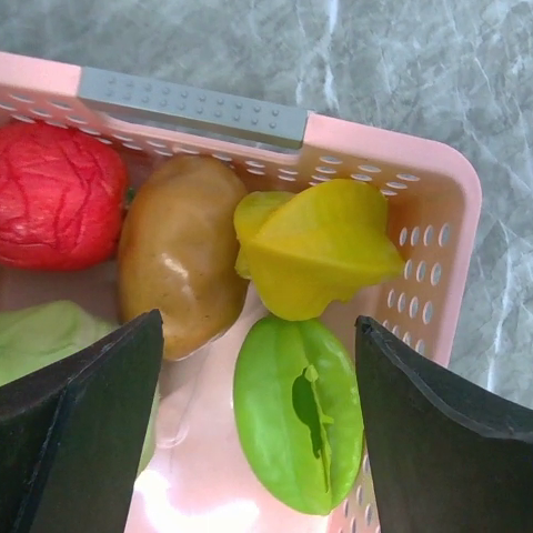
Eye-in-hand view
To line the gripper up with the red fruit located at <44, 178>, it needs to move 3.2 in to the left.
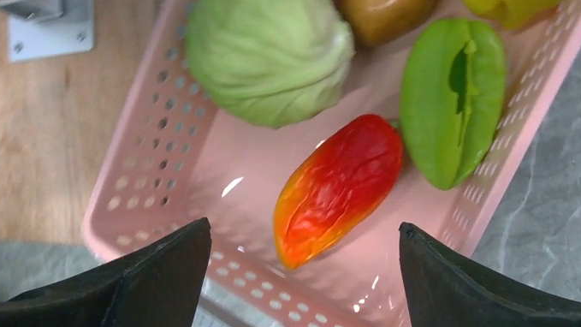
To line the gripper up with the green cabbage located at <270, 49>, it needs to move 0.7 in to the left.
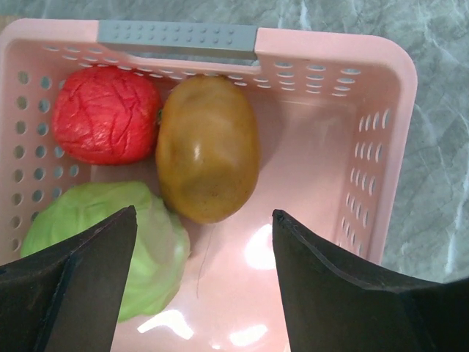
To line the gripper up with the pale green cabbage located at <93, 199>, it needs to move 2.4 in to the left.
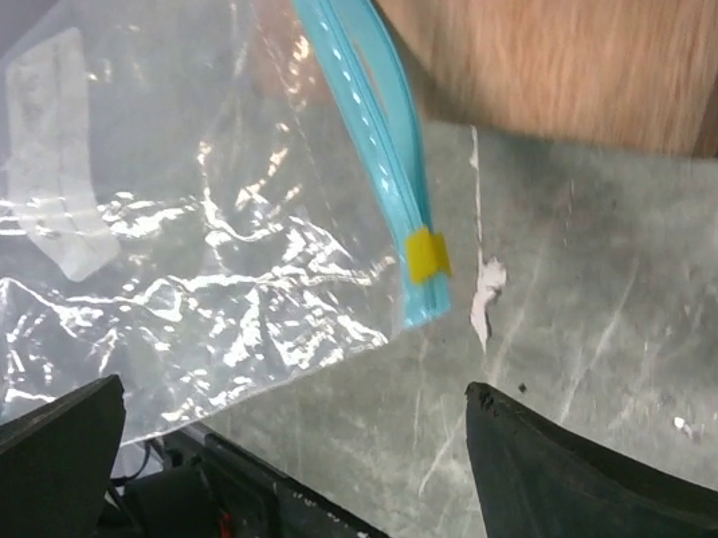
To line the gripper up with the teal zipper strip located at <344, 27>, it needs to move 0.6 in to the right.
